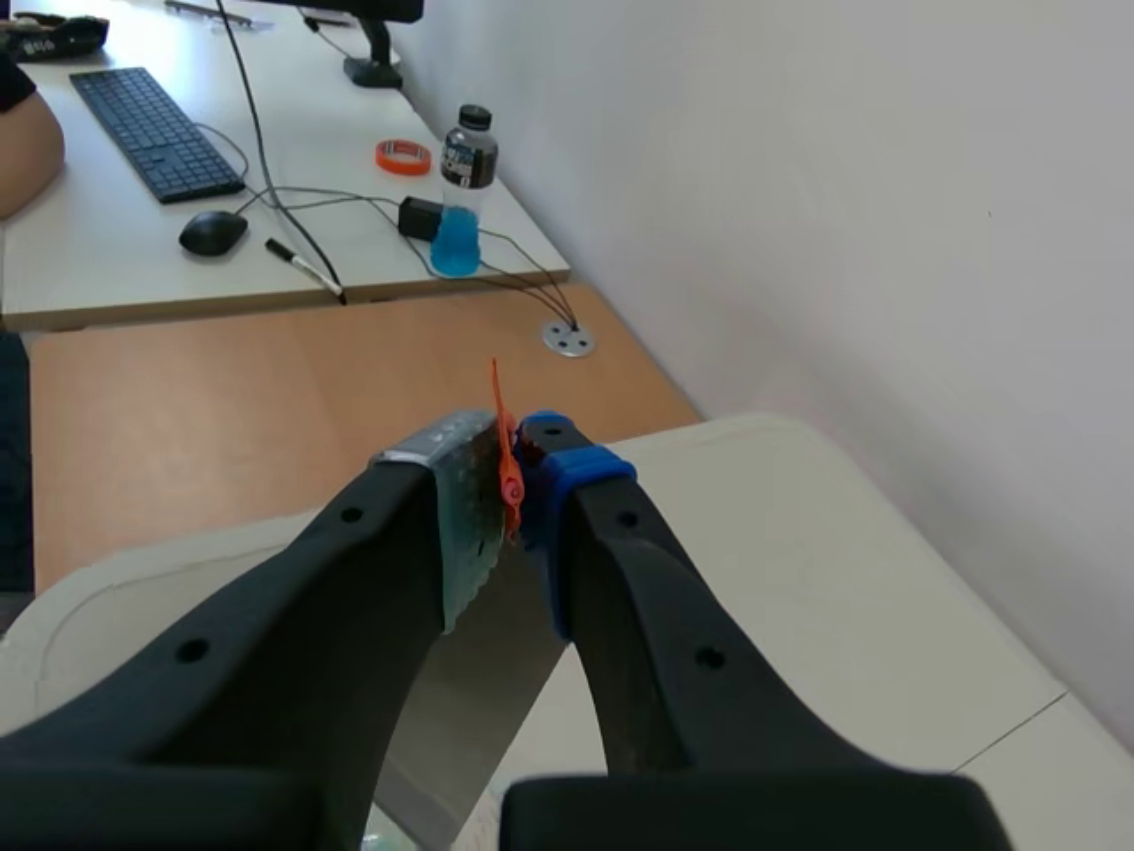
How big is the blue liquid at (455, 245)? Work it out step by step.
Actual size: about 9.0 cm
Edge pixels: (455, 208), (455, 275)
Size in pixels = 275 - 208 = 67 px
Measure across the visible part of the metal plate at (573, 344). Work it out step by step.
Actual size: about 7.0 cm
Edge pixels: (543, 334), (593, 345)
Size in pixels = sqrt((593 - 543)^2 + (345 - 334)^2) = 51 px
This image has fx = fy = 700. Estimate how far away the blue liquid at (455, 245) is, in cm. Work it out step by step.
Distance from the camera = focal length * actual size / size in pixels = 700 * 9.0 / 67 = 94.0 cm
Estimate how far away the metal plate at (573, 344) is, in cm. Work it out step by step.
Distance from the camera = focal length * actual size / size in pixels = 700 * 7.0 / 51 = 96.1 cm
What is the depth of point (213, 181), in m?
0.954
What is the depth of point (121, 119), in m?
1.010
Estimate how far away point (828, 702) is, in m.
0.397
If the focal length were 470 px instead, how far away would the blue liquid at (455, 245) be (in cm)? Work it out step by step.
Distance from the camera = focal length * actual size / size in pixels = 470 * 9.0 / 67 = 63.1 cm
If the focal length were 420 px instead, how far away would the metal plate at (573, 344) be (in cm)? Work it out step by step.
Distance from the camera = focal length * actual size / size in pixels = 420 * 7.0 / 51 = 57.6 cm
